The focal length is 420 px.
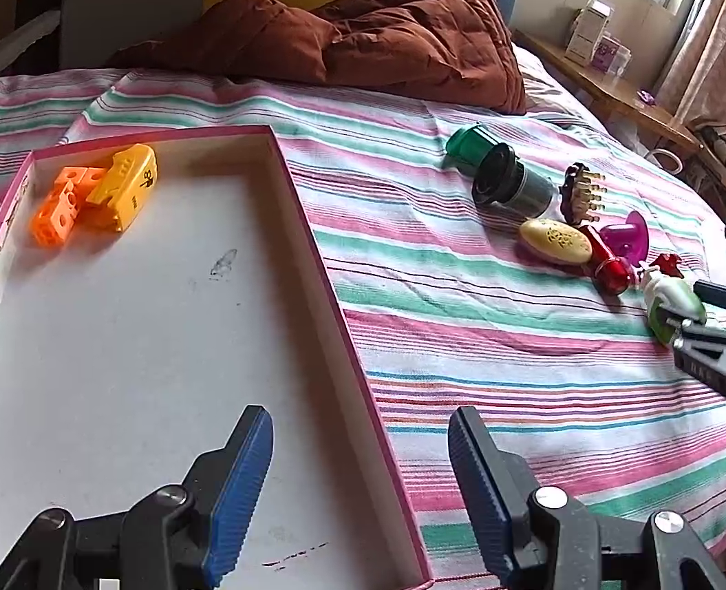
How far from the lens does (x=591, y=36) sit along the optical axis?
0.94 m

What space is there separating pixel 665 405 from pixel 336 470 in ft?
0.82

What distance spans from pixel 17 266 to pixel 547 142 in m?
0.59

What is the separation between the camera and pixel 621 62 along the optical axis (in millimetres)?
1172

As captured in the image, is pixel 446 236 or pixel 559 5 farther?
pixel 559 5

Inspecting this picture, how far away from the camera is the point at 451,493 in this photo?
173 millimetres

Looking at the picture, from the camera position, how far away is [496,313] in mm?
265

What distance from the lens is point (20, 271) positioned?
19.2 cm

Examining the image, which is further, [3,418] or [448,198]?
[448,198]

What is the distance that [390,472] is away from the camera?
5.74 inches

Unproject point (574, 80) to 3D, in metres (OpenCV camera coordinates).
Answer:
(0.565, -0.574, 0.920)

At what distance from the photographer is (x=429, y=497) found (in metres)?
0.17

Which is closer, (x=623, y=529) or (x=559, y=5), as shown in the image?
(x=623, y=529)

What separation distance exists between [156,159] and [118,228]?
0.07 meters

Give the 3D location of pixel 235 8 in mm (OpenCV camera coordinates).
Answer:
(-131, -297, 350)

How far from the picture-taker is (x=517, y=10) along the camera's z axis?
43.64 inches

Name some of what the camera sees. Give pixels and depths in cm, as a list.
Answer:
- pink tray (174,371): 18.2 cm

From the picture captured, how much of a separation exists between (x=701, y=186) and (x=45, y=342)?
2.19 meters
